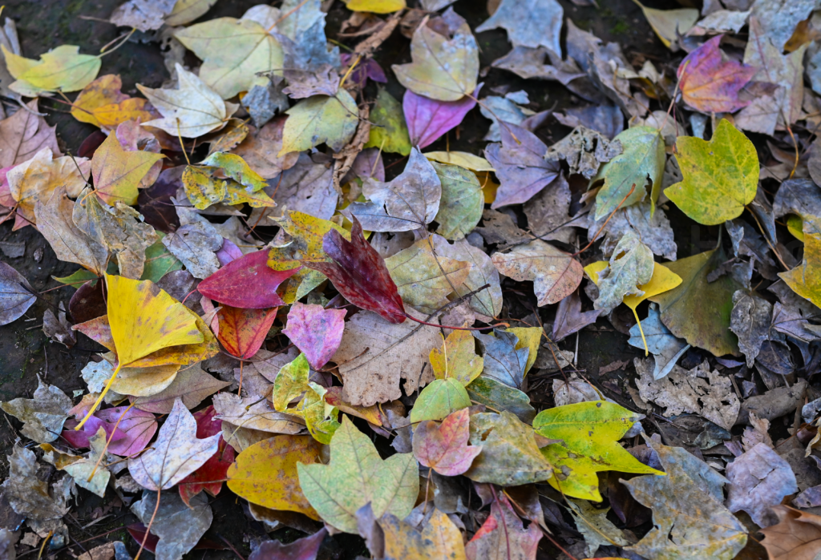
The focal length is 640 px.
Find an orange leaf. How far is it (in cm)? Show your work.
Location: (244, 328)
Endpoints: (220, 342), (278, 308)
Apparent size = √((278 - 220)² + (342 - 308)²) = 67 px
Real size ≈ 3.6 cm
Depth = focal length × real size / apparent size = 640 × 3.6 / 67 = 34.4 cm
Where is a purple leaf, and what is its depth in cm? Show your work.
Location: (519, 166)
Endpoints: (518, 126), (521, 203)
Apparent size = √((521 - 518)² + (203 - 126)²) = 77 px
Real size ≈ 4.8 cm
Depth = focal length × real size / apparent size = 640 × 4.8 / 77 = 39.9 cm
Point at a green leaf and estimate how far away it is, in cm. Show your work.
Location: (587, 445)
Endpoints: (533, 421), (662, 473)
Apparent size = √((662 - 533)² + (473 - 421)²) = 139 px
Real size ≈ 6.9 cm
Depth = focal length × real size / apparent size = 640 × 6.9 / 139 = 31.8 cm
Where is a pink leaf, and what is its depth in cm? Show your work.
Location: (246, 283)
Endpoints: (197, 288), (296, 272)
Apparent size = √((296 - 197)² + (288 - 272)²) = 100 px
Real size ≈ 5.3 cm
Depth = focal length × real size / apparent size = 640 × 5.3 / 100 = 33.9 cm
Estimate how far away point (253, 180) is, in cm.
36.9
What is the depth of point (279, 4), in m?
0.449
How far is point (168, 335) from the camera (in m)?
0.321
